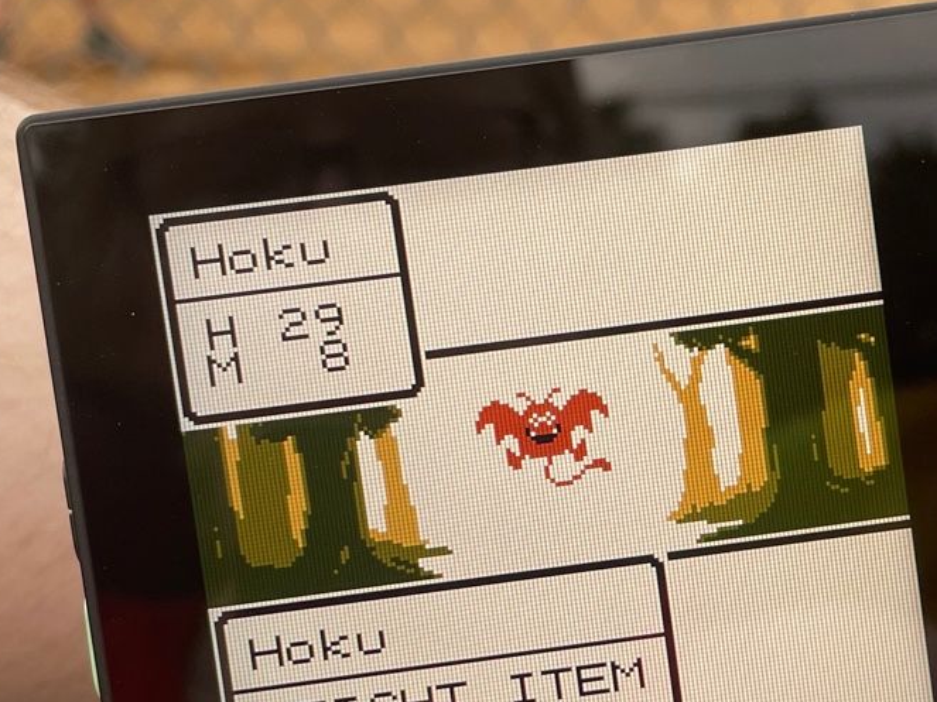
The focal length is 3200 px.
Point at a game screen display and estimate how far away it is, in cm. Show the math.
Location: (544, 483)
Opposite edges: (199, 528), (895, 444)
Span in pixels = √((895 − 199)² + (528 − 444)²) = 701 px
Real span ≈ 6.5 cm
Depth = focal length × real span ÷ span in pixels = 3200 × 6.5 ÷ 701 = 29.7 cm
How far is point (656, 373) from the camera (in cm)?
29.7
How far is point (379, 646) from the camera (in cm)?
29.8
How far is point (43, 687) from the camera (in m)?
0.399
